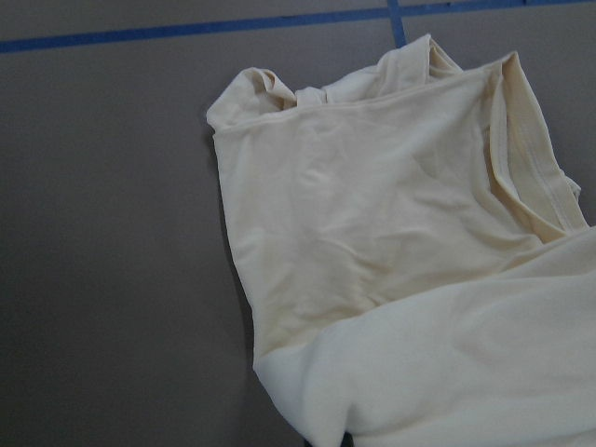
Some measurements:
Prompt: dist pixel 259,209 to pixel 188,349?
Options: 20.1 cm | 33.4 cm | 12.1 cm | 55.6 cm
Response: 12.1 cm

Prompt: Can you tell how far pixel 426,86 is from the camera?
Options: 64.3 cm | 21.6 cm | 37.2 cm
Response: 37.2 cm

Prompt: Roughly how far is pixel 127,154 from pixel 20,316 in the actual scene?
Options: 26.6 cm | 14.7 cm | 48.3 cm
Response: 14.7 cm

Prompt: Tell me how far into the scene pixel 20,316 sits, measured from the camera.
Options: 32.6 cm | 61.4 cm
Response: 32.6 cm

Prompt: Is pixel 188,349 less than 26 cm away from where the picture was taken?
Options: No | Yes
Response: No

